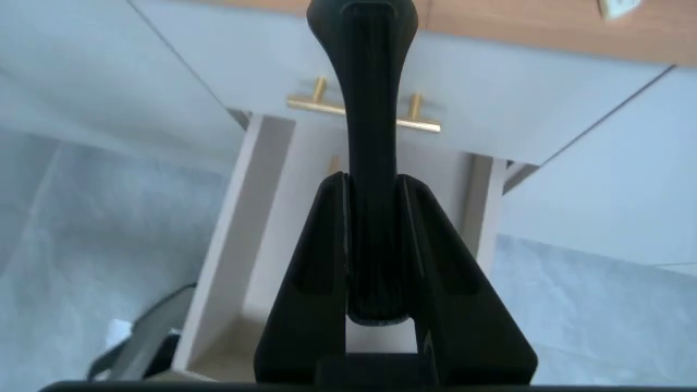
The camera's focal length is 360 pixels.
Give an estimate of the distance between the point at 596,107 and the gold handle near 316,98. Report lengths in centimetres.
Just about 26.6 centimetres.

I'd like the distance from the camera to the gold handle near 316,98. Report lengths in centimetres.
The depth is 37.8 centimetres.

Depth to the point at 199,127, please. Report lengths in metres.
Somewhere near 0.600 metres.

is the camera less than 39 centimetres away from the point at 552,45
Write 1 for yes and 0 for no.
1

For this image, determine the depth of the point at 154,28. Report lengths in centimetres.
It's 33.1 centimetres away.

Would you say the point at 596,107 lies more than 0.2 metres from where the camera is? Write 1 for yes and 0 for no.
1

